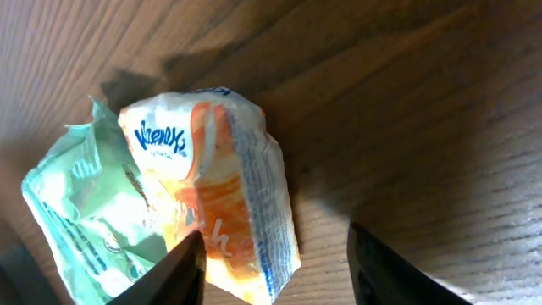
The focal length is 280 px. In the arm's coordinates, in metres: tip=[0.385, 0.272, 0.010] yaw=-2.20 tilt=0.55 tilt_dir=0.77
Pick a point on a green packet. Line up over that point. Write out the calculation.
Green packet: pixel (81, 186)
Going straight down, the gripper lands at: (267, 252)
Error right in the image ≈ -0.056 m
Error up in the image ≈ 0.022 m
Image right, in the arm's axes = (cos(yaw), sin(yaw)) = (cos(-2.20), sin(-2.20)) = (-0.589, -0.808)
Image up, in the arm's axes = (-sin(yaw), cos(yaw)) = (0.808, -0.589)
Move = error right * image right + error up * image up = -0.056 * (-0.589, -0.808) + 0.022 * (0.808, -0.589) = (0.051, 0.032) m
Target = tip + move = (0.385, 0.272) + (0.051, 0.032) = (0.436, 0.304) m
Distance to move = sqrt(0.051^2 + 0.032^2) = 0.060 m
Lined up before the move (within 0.02 m)? 0.060 >= 0.02, so no
